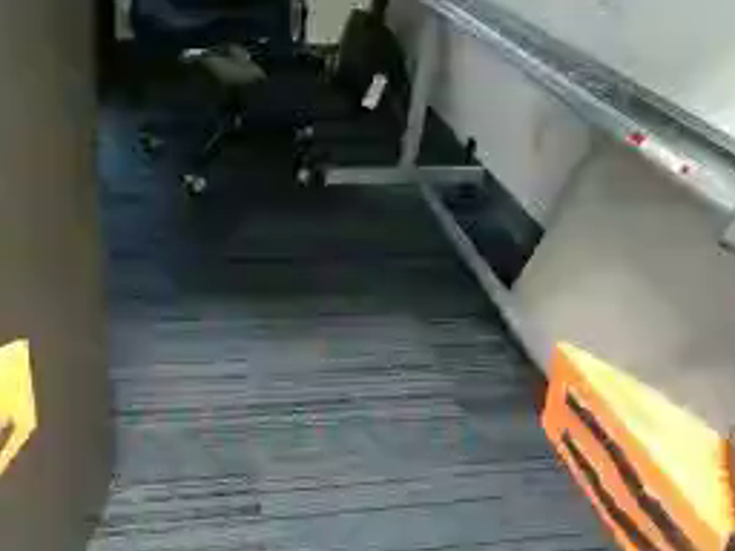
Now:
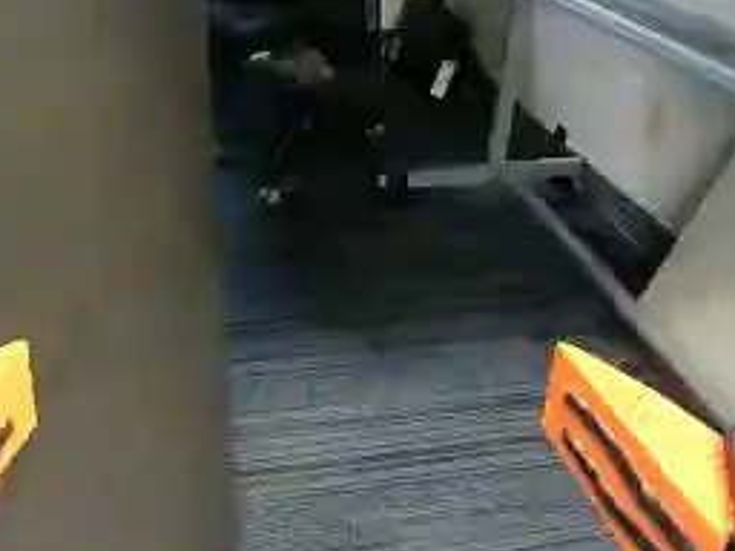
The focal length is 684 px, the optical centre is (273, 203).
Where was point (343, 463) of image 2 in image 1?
[223, 409]
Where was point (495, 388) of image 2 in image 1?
[375, 355]
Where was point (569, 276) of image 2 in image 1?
[456, 267]
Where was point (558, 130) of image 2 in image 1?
[469, 143]
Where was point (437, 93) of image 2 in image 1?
[368, 104]
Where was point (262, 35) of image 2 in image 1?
[197, 34]
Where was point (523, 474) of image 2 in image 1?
[386, 426]
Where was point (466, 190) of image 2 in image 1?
[376, 189]
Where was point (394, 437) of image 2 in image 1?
[274, 390]
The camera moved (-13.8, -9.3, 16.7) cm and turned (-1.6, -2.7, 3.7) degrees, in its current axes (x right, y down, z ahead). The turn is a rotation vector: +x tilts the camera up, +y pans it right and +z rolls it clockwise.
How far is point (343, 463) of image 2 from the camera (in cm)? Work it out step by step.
In image 1: (223, 409)
Lens distortion: small
With the camera's turn undone = (223, 409) rotated by (1.6, 2.7, -3.7) degrees = (268, 390)
Shift in x = 268 - 343 = -75 px
Pixels from centre = 268 - 273 = -5 px
Depth = (focal length * move right - pixels from centre * move ahead) / shift = (684 * (-13.8) - (-5) * 16.7) / (-75) = (-9439.2 - (-83.5)) / (-75) = -9355.7 / (-75) = 124.7 cm
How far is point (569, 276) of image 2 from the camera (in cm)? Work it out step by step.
In image 1: (456, 267)
Lens distortion: small
With the camera's turn undone = (456, 267) rotated by (1.6, 2.7, -3.7) degrees = (494, 235)
Shift in x = 494 - 569 = -75 px
Pixels from centre = 494 - 273 = 221 px
Depth = (focal length * move right - pixels from centre * move ahead) / shift = (684 * (-13.8) - 221 * 16.7) / (-75) = (-9439.2 - 3690.7) / (-75) = -13129.9 / (-75) = 175.1 cm
